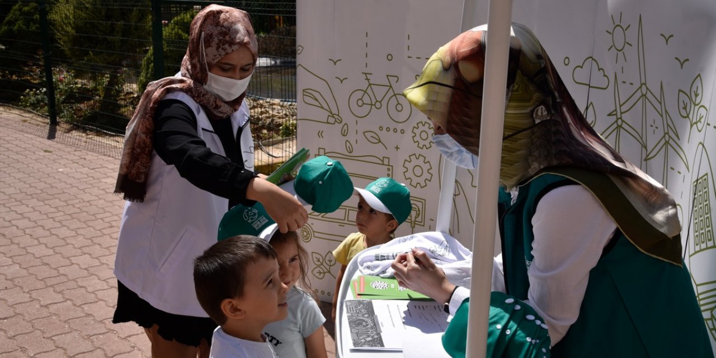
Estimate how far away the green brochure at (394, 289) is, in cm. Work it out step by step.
Edge pixels: (352, 293), (430, 298)
Actual size: about 27.0 cm
Size in the image = sqrt((430 - 352)^2 + (298 - 293)^2) = 78 px
Focal length: about 640 px
Distance = focal length * actual size / size in the image = 640 * 27.0 / 78 = 221.5 cm
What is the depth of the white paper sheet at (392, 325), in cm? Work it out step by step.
Edge pixels: (340, 325), (447, 325)
Actual size: about 33.2 cm
Size in the image = 447 - 340 = 107 px
Distance = focal length * actual size / size in the image = 640 * 33.2 / 107 = 198.6 cm
